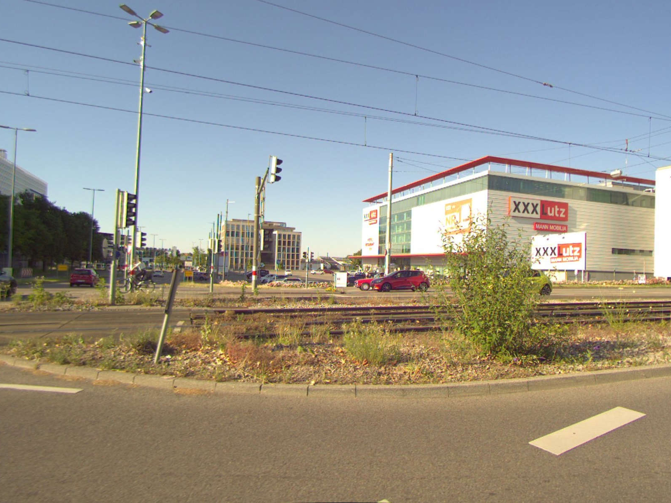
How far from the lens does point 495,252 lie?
5604 mm

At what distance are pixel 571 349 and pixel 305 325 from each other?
18.4 ft

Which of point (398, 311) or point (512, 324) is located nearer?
point (512, 324)

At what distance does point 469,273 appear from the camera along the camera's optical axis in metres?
5.73

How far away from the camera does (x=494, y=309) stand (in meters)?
5.68

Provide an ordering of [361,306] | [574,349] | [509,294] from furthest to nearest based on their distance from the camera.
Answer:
[361,306]
[574,349]
[509,294]

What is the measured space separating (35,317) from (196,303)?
4.72 m

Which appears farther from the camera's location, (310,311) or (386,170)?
(386,170)

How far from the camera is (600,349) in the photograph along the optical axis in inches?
247

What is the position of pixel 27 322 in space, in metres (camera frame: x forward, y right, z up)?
(9.09, -6.64, -1.47)

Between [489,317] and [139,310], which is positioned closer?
[489,317]

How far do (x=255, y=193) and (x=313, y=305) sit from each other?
416 inches

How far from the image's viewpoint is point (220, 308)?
1258 centimetres

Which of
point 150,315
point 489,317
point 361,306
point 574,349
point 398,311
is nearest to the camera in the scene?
point 489,317

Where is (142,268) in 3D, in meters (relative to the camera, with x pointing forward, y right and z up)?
(21.75, -10.00, -0.82)

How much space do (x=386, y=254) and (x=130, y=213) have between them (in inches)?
1070

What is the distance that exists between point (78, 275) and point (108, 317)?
27.4 metres

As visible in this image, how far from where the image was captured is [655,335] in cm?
796

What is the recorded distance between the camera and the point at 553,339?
22.4 feet

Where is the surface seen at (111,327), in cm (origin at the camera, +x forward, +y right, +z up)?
(860, -458, -151)

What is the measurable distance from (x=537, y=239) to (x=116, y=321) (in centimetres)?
5398

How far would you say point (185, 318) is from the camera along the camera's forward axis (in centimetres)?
1012

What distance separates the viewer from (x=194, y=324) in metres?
9.40
